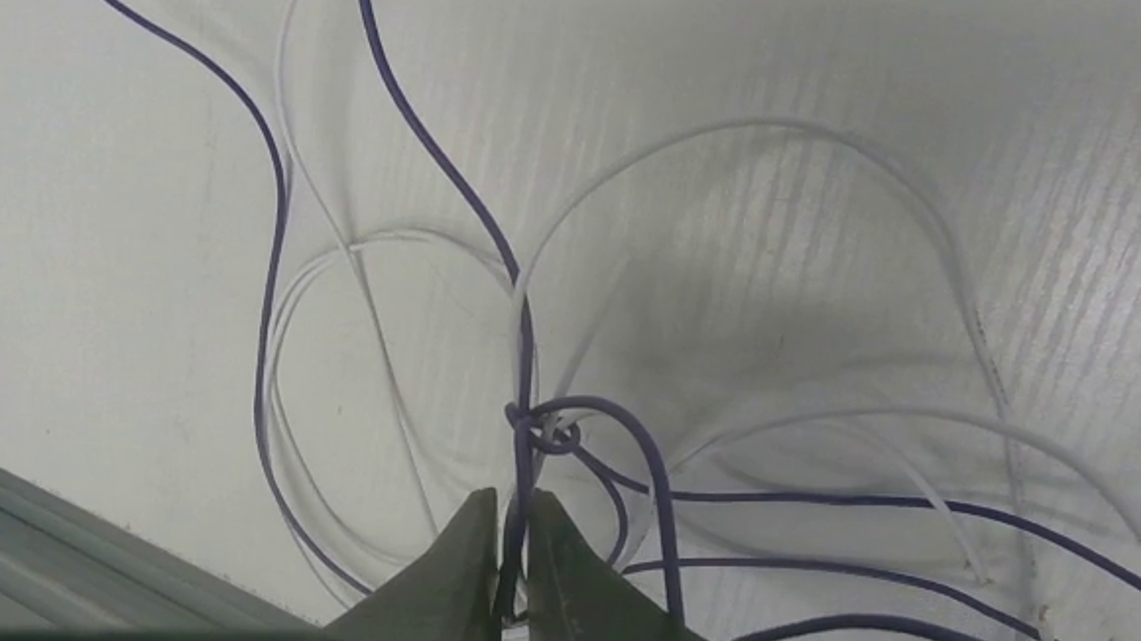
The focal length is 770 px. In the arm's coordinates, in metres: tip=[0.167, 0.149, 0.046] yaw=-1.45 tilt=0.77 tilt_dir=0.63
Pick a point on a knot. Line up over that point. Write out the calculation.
Knot: pixel (565, 441)
Where the gripper would land: (595, 446)
Error right in the image ~ -0.005 m
Error up in the image ~ 0.002 m
Image right, in the arm's axes = (cos(yaw), sin(yaw)) = (cos(-1.45), sin(-1.45)) = (0.121, -0.993)
Image up, in the arm's axes = (-sin(yaw), cos(yaw)) = (0.993, 0.121)
Move = error right * image right + error up * image up = -0.005 * (0.121, -0.993) + 0.002 * (0.993, 0.121) = (0.001, 0.005) m
New position = tip + move = (0.167, 0.149) + (0.001, 0.005) = (0.168, 0.154) m
Length of the move = sqrt(0.001**2 + 0.005**2) = 0.005 m
Lined up before the move (within 0.02 m)? 0.005 < 0.02, so yes
